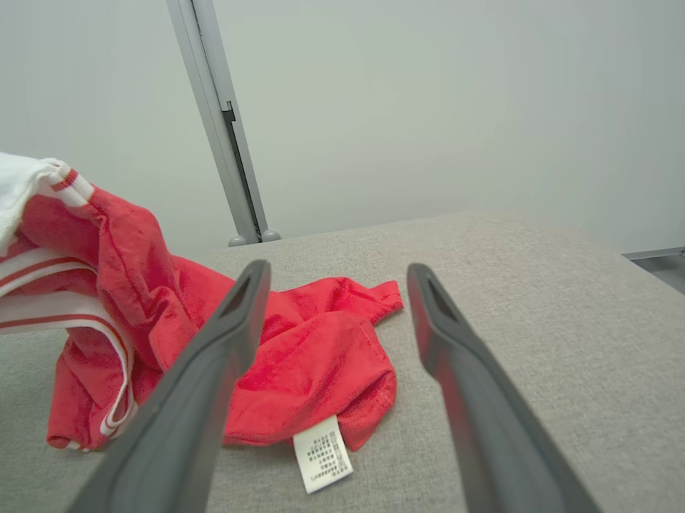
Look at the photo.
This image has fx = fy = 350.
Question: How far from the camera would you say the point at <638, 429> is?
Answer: About 7.1 inches

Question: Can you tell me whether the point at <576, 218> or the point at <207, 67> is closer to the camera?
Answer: The point at <207, 67>

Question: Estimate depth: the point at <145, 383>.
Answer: About 8.6 inches

